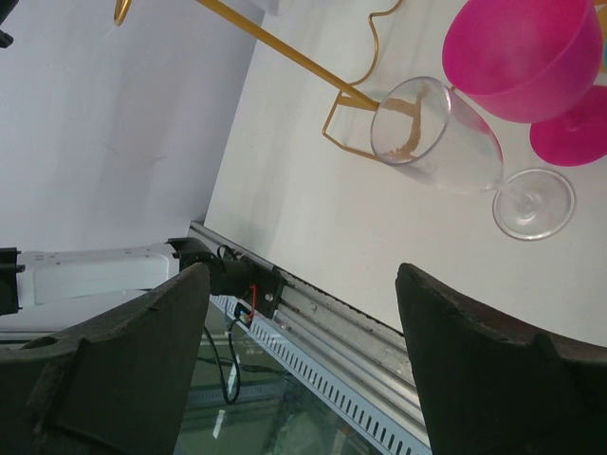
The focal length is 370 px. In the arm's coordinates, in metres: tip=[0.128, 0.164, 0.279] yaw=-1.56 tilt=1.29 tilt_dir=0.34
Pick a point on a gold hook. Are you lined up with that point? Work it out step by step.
Gold hook: at (119, 19)
Where the gripper would land if lowered straight down: (530, 296)
Offset right in the image ≈ -0.155 m
Offset up in the image ≈ 0.200 m
Image right, in the arm's axes = (cos(yaw), sin(yaw)) = (cos(-1.56), sin(-1.56)) = (0.011, -1.000)
Image up, in the arm's axes = (-sin(yaw), cos(yaw)) = (1.000, 0.011)
Move = offset right × image right + offset up × image up = -0.155 × (0.011, -1.000) + 0.200 × (1.000, 0.011) = (0.198, 0.157) m
New position = tip + move = (0.128, 0.164) + (0.198, 0.157) = (0.326, 0.321) m
Distance to move = √(0.198² + 0.157²) = 0.253 m
Lined up (within 0.02 m)? 0.253 ≥ 0.02, so no
